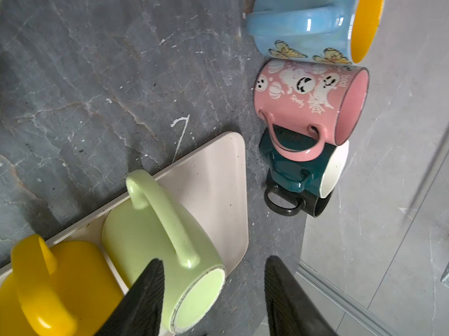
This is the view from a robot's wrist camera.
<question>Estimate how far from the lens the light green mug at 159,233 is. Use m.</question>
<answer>The light green mug at 159,233 sits about 0.184 meters away.</answer>
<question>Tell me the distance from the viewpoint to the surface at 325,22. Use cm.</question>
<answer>Roughly 18.1 centimeters from the viewpoint.</answer>
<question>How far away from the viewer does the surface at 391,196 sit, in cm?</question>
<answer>Around 55.3 centimeters.</answer>
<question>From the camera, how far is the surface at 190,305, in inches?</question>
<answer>Maybe 7.0 inches.</answer>
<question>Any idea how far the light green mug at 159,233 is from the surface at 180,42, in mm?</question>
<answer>I'd say 163 millimeters.</answer>
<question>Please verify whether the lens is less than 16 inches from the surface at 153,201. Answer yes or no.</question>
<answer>Yes.</answer>
